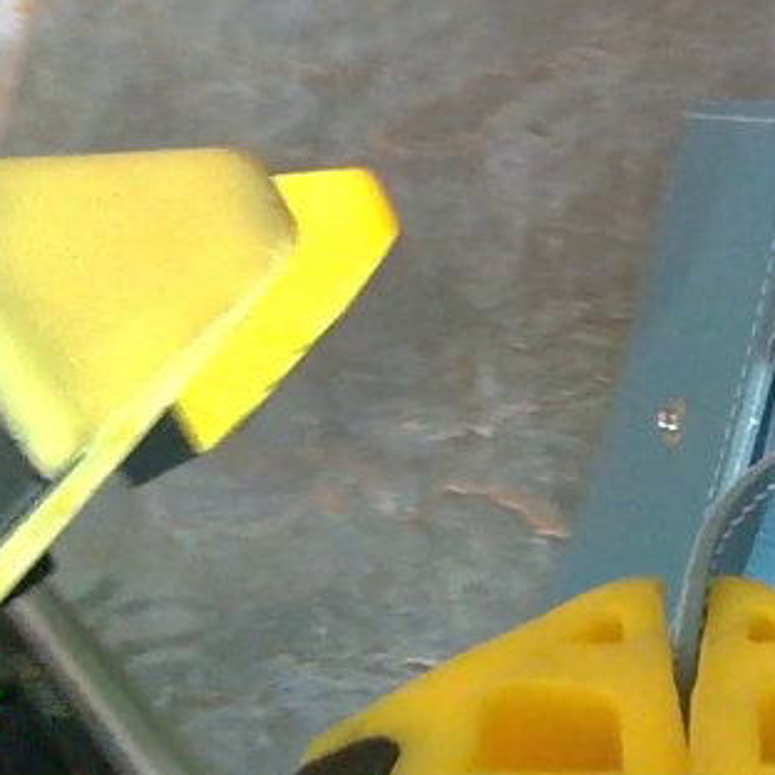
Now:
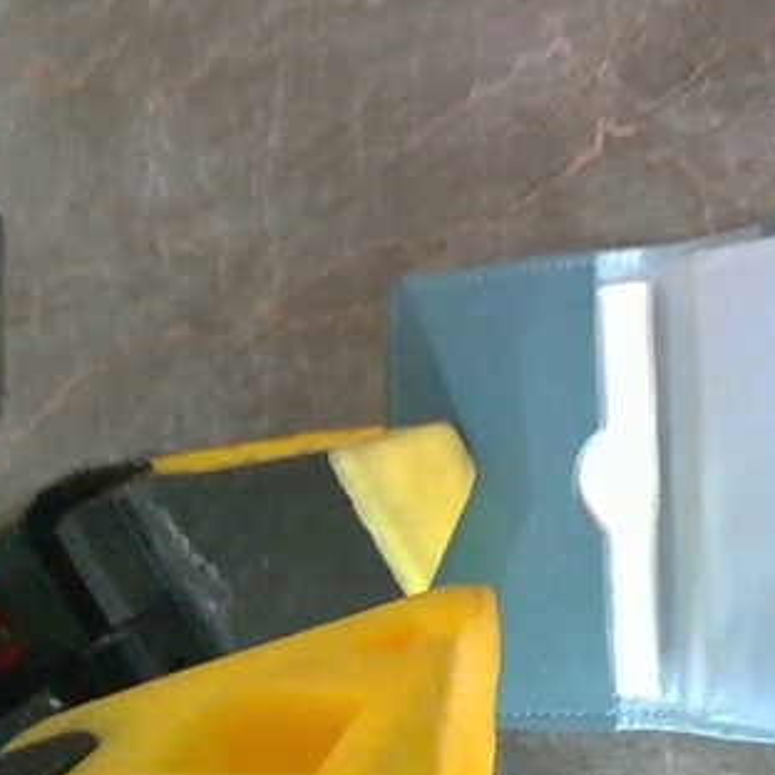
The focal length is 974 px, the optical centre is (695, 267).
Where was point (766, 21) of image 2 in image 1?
out of view
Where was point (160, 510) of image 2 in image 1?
moved
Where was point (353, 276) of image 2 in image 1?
[461, 106]
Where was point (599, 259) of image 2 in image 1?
moved
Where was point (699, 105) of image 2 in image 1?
out of view
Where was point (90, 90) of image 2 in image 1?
out of view
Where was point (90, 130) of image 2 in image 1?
out of view
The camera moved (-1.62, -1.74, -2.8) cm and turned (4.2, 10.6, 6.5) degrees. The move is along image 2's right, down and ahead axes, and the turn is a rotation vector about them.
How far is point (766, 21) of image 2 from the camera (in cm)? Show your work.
In image 1: out of view, so can't triangulate
Depth by eye: about 22.3 cm
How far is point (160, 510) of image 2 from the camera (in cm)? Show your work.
In image 1: it moved, so can't triangulate
Depth by eye: about 16.9 cm
